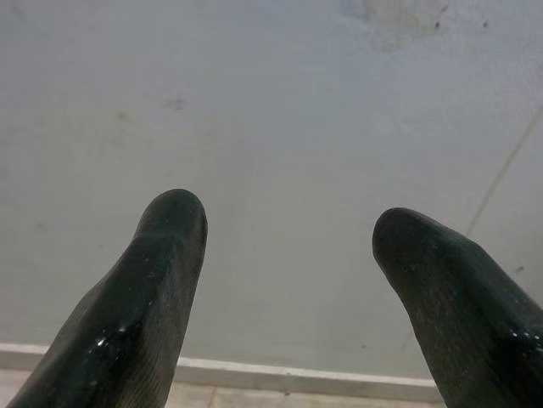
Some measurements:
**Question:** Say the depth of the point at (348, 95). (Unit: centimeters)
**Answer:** about 44.9cm

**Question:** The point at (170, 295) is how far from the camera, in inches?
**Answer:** about 2.7in

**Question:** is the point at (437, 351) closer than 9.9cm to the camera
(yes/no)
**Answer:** yes

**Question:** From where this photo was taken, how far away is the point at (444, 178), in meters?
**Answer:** about 0.520m

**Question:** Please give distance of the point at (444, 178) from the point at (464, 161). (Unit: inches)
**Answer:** about 1.5in

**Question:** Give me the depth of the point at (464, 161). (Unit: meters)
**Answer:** about 0.505m

